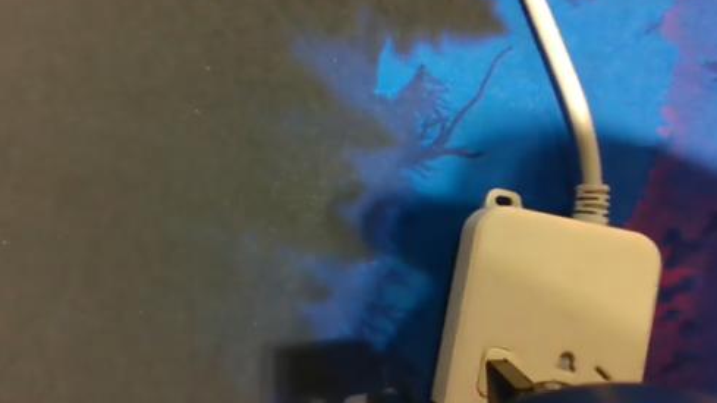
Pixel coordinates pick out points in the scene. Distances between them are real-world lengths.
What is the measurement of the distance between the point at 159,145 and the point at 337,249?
81mm

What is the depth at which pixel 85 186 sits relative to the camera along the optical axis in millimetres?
252

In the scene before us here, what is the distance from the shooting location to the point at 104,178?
253mm

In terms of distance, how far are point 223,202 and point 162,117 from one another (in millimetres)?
41

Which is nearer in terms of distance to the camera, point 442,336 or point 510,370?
point 510,370

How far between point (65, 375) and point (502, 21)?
0.223 m

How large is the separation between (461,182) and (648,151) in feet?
0.268

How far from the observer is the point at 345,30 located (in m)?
0.271

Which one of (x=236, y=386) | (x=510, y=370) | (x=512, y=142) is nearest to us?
(x=510, y=370)

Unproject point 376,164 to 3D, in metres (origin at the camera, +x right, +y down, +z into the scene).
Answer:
(0.007, -0.015, 0.268)

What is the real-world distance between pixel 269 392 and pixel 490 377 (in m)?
0.085

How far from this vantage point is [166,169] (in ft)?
0.841

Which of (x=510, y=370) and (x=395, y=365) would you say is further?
(x=395, y=365)

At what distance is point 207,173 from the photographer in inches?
10.17

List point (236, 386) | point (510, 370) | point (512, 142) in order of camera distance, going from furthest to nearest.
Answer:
1. point (512, 142)
2. point (236, 386)
3. point (510, 370)

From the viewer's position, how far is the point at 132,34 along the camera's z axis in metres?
0.259

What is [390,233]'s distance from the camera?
0.266 m

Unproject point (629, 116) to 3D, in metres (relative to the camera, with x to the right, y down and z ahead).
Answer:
(0.114, -0.035, 0.285)

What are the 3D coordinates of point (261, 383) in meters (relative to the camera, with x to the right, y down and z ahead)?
(-0.038, 0.071, 0.255)

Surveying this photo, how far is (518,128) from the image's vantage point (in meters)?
0.278

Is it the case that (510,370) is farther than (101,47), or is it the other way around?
(101,47)

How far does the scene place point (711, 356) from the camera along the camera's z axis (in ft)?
0.921

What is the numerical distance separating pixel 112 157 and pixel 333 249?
0.093 m
